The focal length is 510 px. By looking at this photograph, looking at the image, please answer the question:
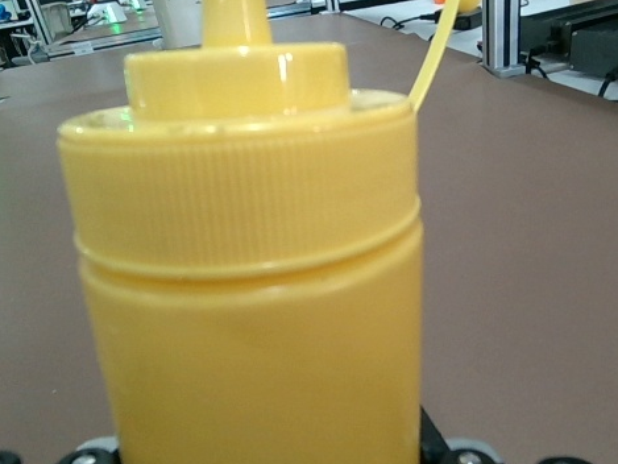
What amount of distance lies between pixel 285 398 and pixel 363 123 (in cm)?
4.7

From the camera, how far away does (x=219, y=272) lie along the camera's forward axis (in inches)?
3.14

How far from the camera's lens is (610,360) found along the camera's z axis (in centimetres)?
23.6

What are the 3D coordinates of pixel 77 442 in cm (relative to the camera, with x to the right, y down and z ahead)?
(-11.0, 10.0, 25.0)

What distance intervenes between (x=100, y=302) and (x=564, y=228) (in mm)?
332

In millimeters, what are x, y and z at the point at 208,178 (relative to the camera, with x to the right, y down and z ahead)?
(-15, -8, 76)

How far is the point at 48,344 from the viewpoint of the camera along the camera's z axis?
0.33 meters

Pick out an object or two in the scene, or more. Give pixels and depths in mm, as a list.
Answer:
- upright yellow squeeze bottle (256, 299): 80 mm

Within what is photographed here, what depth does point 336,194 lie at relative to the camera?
81 mm

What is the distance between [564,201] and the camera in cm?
37.6

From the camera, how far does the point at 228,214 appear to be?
0.254ft

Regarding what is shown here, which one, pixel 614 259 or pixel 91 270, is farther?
pixel 614 259

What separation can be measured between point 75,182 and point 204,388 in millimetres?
39

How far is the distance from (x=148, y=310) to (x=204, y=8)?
0.05 meters

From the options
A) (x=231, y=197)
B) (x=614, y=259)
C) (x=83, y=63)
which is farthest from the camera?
(x=83, y=63)

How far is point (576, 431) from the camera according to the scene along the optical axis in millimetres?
208

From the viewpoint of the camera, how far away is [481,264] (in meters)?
0.32

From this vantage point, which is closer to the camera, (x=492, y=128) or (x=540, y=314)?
(x=540, y=314)
